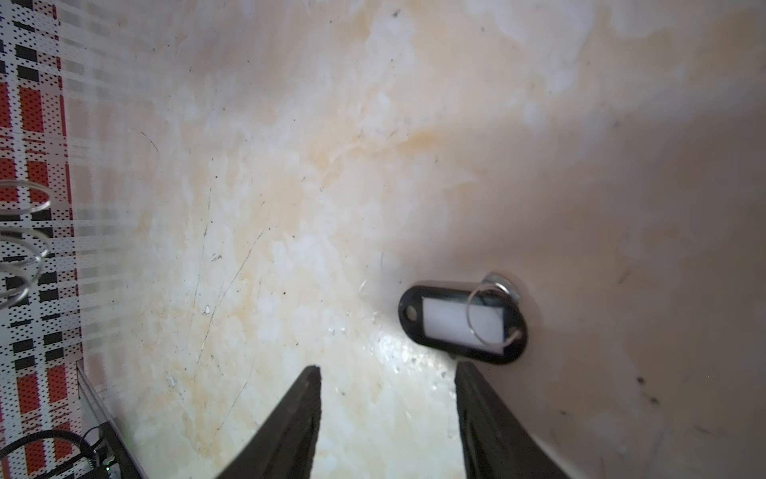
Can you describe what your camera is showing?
A black key tag with a white label and a metal ring lies on a mottled cream and tan surface, with two dark gripper fingers at the bottom and a red, black and white patterned area on the left.
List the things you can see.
Key tag with metal ring, gripper fingers, mottled surface, patterned material, clear coiled loops, black cable
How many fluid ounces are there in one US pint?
One US pint contains 16 US fluid ounces.
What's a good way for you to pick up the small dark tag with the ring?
Grip it gently across its narrow sides.
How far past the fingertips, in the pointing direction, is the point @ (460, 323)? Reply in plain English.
In the pointing direction, the distance still to close between the jaws and the point @ (460, 323) is 1.3 cm.
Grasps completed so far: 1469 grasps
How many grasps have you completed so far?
1469 grasps
